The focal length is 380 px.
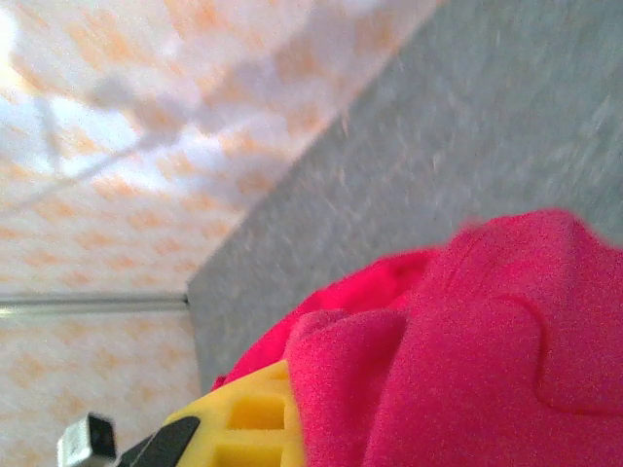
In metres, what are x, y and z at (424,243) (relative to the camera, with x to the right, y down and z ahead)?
(0.113, 0.014, 0.394)

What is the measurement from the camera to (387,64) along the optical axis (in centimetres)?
45.8

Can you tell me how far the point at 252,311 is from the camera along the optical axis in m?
0.631

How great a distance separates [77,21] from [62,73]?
6.0 centimetres

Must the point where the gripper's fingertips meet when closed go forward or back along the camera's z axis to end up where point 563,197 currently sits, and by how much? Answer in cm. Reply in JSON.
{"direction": "forward", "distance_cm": 20.8}

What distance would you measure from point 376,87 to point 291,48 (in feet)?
0.378

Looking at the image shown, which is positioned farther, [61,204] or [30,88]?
[61,204]

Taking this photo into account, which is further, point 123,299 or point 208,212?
point 123,299

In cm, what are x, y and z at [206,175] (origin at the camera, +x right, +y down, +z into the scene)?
(-16.1, -8.1, 56.2)

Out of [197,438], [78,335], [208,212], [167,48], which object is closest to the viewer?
[197,438]

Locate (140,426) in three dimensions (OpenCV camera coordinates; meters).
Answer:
(-0.334, 0.375, 0.720)

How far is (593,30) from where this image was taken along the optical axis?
0.297m

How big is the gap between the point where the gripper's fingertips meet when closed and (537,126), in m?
0.320

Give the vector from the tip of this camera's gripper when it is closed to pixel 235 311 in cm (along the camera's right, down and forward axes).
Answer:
(-14.3, 10.9, 58.0)

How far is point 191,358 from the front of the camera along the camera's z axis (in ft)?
2.783

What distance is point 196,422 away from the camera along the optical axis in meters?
0.062

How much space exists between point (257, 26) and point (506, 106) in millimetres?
257

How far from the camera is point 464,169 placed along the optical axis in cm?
36.9

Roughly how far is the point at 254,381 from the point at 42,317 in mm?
832

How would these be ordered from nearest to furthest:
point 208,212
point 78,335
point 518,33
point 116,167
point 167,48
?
point 518,33 → point 167,48 → point 116,167 → point 208,212 → point 78,335

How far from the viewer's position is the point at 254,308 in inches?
24.67

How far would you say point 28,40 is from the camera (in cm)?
34.1

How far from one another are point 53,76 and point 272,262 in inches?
14.22

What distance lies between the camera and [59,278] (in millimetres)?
690

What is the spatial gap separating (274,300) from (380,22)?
1.312 feet

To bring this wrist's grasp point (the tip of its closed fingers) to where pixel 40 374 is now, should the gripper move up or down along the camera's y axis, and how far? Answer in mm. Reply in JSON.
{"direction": "down", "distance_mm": 222}

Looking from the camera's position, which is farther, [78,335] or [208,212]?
[78,335]
